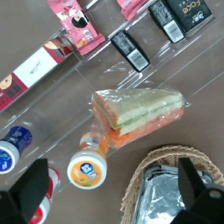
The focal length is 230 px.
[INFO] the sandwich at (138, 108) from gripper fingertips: 147 millimetres
